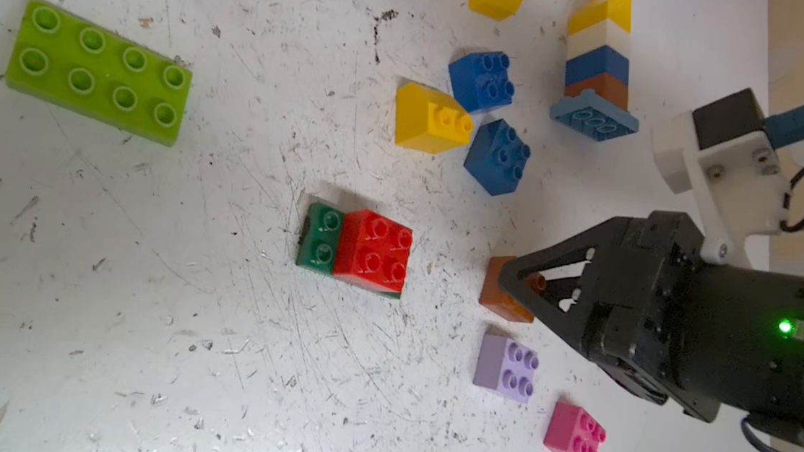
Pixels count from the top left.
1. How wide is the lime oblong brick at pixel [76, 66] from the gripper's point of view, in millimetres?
roughly 34 mm
